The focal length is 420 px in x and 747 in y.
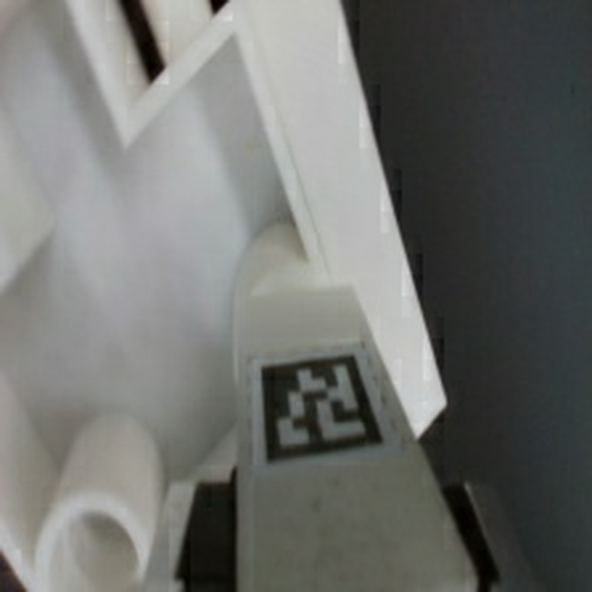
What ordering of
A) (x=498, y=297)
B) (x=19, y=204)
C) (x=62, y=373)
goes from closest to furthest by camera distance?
1. (x=19, y=204)
2. (x=62, y=373)
3. (x=498, y=297)

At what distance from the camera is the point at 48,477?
140mm

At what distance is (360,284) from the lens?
12.0cm

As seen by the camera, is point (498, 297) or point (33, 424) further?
point (498, 297)

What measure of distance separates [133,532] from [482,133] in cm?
13.7

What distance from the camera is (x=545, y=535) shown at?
19.1cm

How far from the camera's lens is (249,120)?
0.13 metres

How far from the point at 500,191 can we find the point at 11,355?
17.1cm

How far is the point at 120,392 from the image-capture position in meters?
0.14

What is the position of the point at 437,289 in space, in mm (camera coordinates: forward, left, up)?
(157, -52, 0)

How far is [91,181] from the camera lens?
0.13m

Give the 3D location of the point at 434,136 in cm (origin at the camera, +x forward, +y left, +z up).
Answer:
(14.6, -4.7, 3.0)

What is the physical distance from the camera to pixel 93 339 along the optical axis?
0.14m

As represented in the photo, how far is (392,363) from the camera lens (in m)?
0.13

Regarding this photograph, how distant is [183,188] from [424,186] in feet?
0.27

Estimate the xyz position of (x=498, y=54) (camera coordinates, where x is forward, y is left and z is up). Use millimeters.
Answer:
(144, -68, 46)

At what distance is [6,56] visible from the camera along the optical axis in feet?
0.39

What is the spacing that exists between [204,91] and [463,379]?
0.12 meters

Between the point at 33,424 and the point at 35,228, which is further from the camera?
the point at 33,424

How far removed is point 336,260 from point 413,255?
0.154 feet

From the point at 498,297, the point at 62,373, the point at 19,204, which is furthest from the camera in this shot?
the point at 498,297

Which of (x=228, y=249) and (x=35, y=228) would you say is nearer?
(x=35, y=228)

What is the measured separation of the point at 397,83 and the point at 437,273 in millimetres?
43
